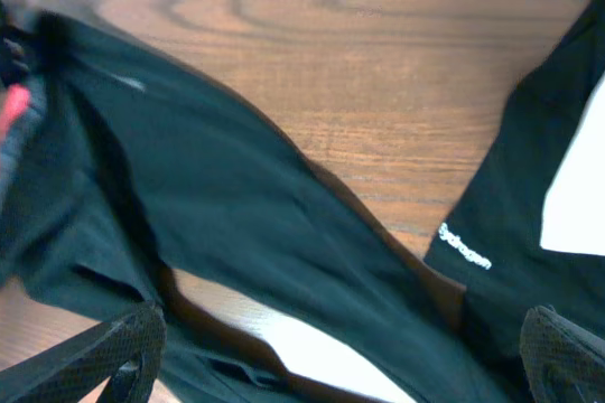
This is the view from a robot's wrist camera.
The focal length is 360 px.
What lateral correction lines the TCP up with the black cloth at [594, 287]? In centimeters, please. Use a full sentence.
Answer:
The lateral move that lines the hand up with the black cloth at [594, 287] is 18.5 cm to the right.
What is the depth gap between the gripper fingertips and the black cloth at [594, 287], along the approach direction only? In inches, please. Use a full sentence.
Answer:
Counting only the direction the gripper points, the black cloth at [594, 287] is ahead of the jaw tips by 5.7 in.
